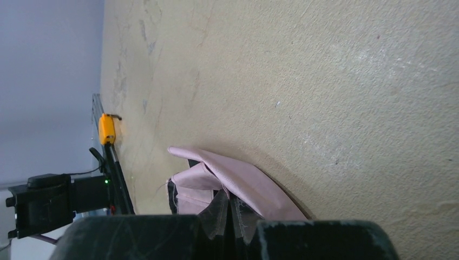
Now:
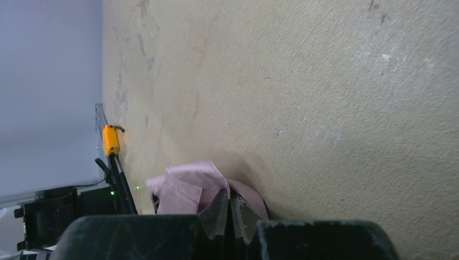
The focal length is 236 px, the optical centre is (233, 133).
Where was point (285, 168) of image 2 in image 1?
[282, 138]
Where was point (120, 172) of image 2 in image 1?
[115, 161]
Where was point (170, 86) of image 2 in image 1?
[170, 69]
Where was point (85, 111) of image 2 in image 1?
[82, 101]
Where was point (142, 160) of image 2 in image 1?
[138, 147]
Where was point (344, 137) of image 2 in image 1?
[340, 102]
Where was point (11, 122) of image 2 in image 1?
[5, 107]
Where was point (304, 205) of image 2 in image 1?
[299, 172]
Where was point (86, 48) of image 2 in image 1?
[86, 37]
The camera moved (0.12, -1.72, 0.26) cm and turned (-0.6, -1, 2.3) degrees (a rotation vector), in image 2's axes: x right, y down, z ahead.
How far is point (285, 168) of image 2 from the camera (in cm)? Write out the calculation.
Match in image 1: (282, 138)
Lens distortion: small
With the camera's turn undone = (282, 138) rotated by (0.6, 1, -2.3) degrees = (286, 133)
Disparity in y = 133 - 168 = -35 px
Pixels from centre = 133 - 133 = 0 px
Depth = (focal length * move down - pixels from centre * move ahead) / disparity = (236 * (-1.72) - 0 * 0.26) / (-35) = (-405.92 - 0) / (-35) = -405.92 / (-35) = 11.6 cm
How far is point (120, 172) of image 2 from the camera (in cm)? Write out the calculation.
Match in image 1: (115, 161)
Lens distortion: small
With the camera's turn undone = (115, 161) rotated by (0.6, 1, -2.3) degrees = (121, 163)
Disparity in y = 163 - 172 = -9 px, too small to triangulate
Depth by eye ~ 46.1 cm
